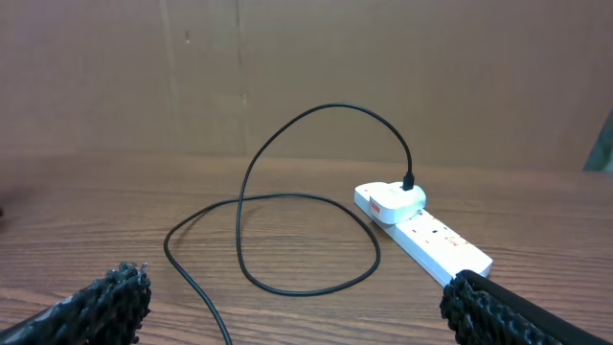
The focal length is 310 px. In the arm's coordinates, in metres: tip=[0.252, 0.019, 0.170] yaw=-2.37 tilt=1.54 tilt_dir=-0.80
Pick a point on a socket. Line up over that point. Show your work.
Socket: pixel (421, 230)
Going straight down, the gripper lands: below the picture
Gap right in the picture ≈ 0.142 m
Gap up in the picture ≈ 0.235 m
Picture right, in the arm's axes = (cos(yaw), sin(yaw)) = (cos(-2.37), sin(-2.37)) = (-0.717, -0.697)
Picture up, in the arm's axes = (-sin(yaw), cos(yaw)) = (0.697, -0.717)
Move = gap right × picture right + gap up × picture up = 0.142 × (-0.717, -0.697) + 0.235 × (0.697, -0.717) = (0.062, -0.267) m
Goal = tip + move = (0.252, 0.019) + (0.062, -0.267) = (0.314, -0.248) m
Distance to move = √(0.062² + (-0.267)²) = 0.274 m
Lined up to begin with (within 0.02 m)? 0.274 ≥ 0.02, so no
